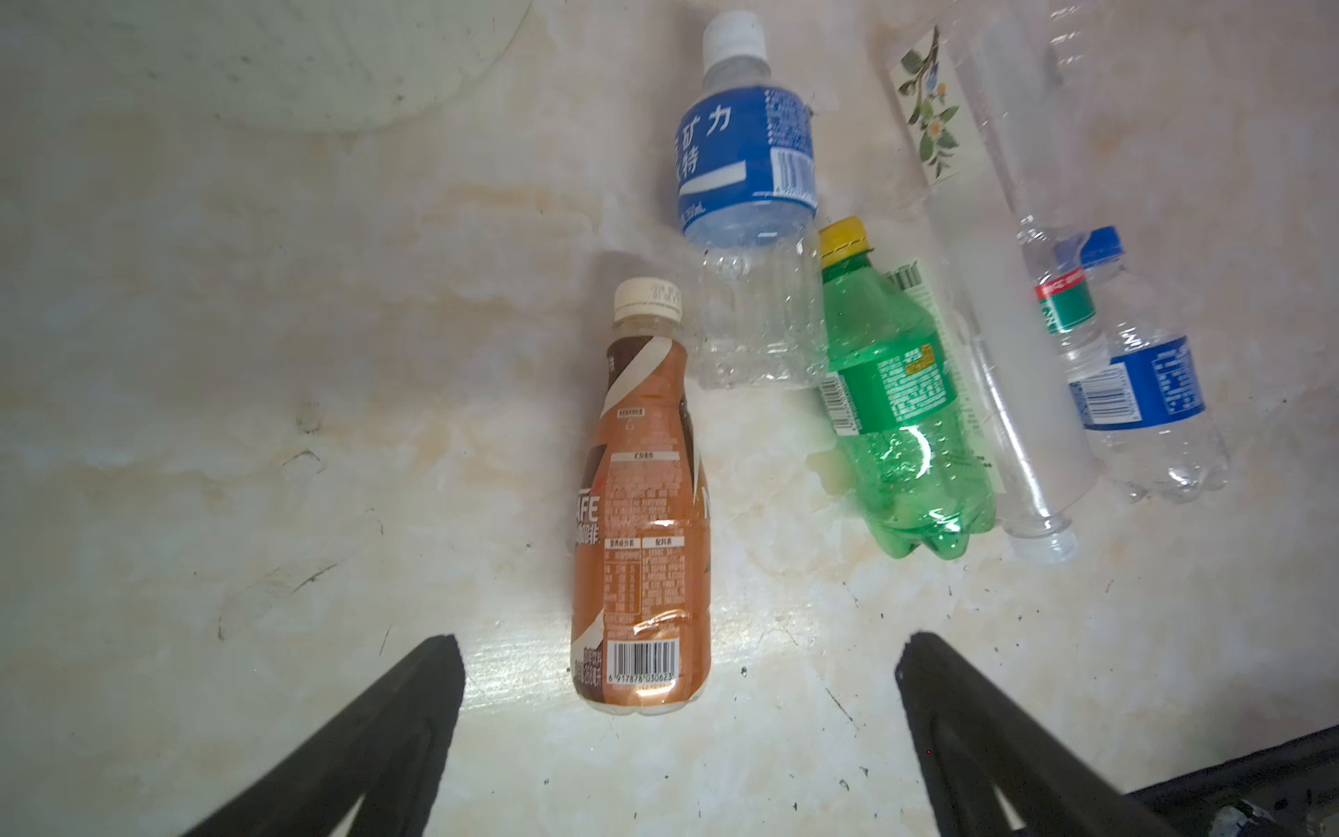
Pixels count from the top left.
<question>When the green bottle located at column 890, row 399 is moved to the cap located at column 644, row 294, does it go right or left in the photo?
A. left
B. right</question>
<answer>A</answer>
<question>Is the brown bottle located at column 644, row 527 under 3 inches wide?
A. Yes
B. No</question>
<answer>A</answer>
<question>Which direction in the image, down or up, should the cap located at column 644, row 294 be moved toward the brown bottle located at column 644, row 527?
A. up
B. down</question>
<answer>B</answer>
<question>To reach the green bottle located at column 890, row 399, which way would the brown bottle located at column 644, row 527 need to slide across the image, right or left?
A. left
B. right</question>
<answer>B</answer>
